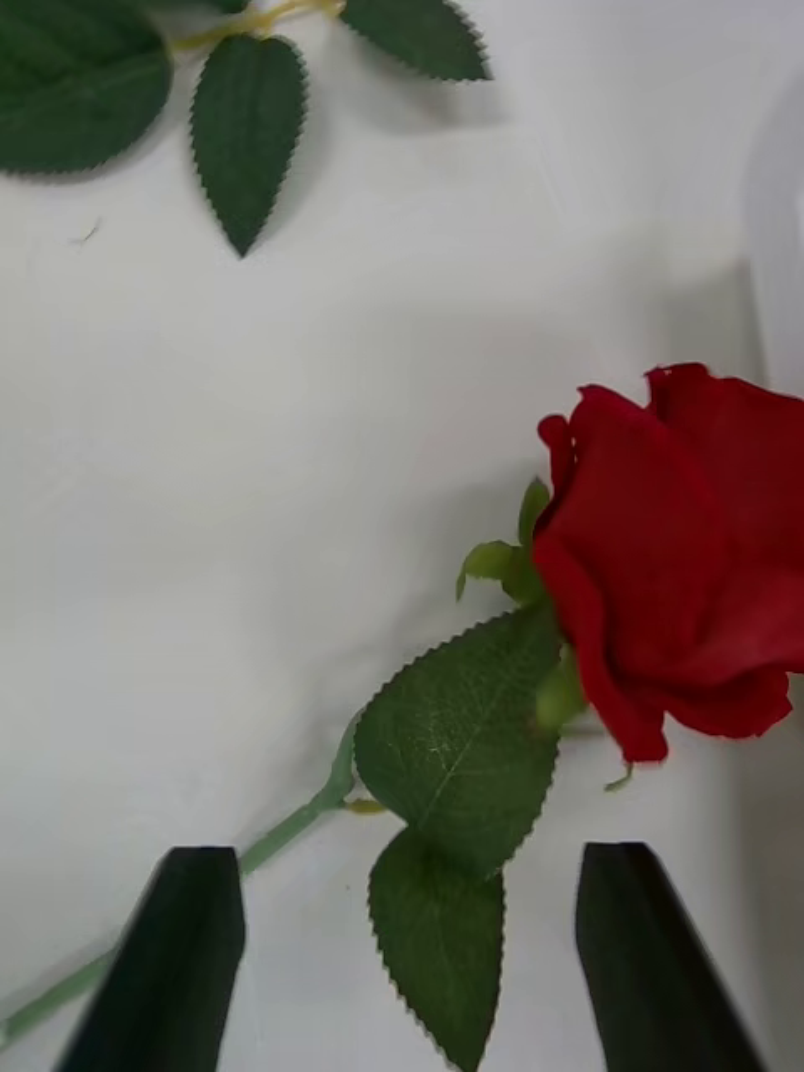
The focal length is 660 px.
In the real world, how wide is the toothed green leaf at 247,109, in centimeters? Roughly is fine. 3 centimeters.
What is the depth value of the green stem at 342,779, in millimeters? 190 millimeters.
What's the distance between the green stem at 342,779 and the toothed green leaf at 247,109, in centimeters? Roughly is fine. 19 centimeters.
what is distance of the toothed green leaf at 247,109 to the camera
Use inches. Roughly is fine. 7 inches.
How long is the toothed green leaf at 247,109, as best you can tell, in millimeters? 49 millimeters.
